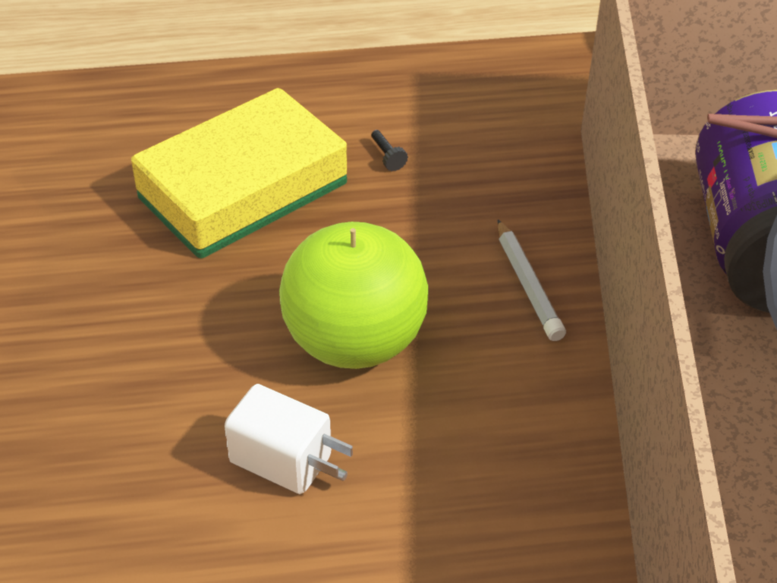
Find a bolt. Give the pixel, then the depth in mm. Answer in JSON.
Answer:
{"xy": [391, 154], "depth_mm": 725}

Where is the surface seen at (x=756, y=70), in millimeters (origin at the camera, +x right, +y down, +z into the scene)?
(206, -124, 721)

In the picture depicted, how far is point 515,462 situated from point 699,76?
0.27 m

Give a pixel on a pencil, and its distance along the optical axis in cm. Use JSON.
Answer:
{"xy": [531, 284], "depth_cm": 66.2}

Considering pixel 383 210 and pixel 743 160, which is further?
pixel 383 210

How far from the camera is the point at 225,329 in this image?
65.1 centimetres

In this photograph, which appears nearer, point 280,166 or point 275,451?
point 275,451

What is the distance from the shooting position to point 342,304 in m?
0.59

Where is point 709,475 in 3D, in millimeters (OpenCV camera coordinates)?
(111, 63, 445)

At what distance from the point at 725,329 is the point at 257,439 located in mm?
246

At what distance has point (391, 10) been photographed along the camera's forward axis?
204.7 centimetres

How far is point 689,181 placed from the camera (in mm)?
727

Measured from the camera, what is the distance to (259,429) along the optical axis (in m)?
0.57

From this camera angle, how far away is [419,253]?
0.69 m

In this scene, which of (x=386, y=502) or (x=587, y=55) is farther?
(x=587, y=55)

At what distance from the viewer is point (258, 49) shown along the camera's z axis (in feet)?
6.47

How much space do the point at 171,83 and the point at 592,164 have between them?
26.5 cm

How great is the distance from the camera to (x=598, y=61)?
69.9 centimetres

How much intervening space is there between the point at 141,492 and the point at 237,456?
0.05 metres
